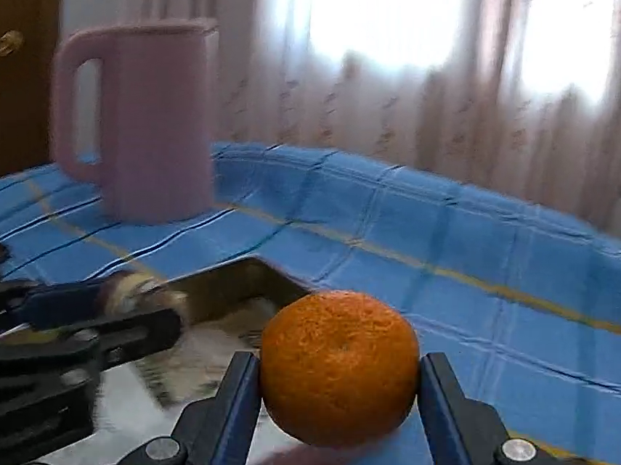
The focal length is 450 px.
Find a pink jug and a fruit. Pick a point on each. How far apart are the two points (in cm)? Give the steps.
Pink jug: at (151, 170), depth ~ 43.1 cm
Fruit: at (341, 356), depth ~ 10.8 cm
Offset across the image ~ 22.1 cm
Depth offset = 43.1 - 10.8 = 32.3 cm
Straight-line distance = sqrt(offset across the image**2 + depth offset**2) = sqrt(22.1**2 + 32.3**2) = 39.1 cm
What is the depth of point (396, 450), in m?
0.228
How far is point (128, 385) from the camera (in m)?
0.241
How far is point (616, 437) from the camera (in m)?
0.233
